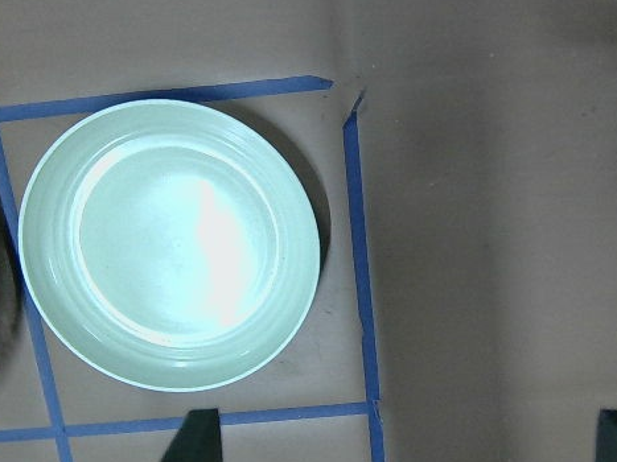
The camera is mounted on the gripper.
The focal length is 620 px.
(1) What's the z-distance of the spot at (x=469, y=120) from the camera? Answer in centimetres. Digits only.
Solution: 39.9
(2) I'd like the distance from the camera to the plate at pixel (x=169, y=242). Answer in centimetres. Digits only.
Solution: 42.9
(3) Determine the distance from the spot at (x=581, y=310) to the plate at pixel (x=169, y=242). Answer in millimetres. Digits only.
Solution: 294
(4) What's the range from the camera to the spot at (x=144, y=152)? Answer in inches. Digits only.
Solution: 16.2
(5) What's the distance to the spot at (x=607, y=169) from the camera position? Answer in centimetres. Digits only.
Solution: 40.1
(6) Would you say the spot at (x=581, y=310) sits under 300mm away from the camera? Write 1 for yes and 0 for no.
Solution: 0
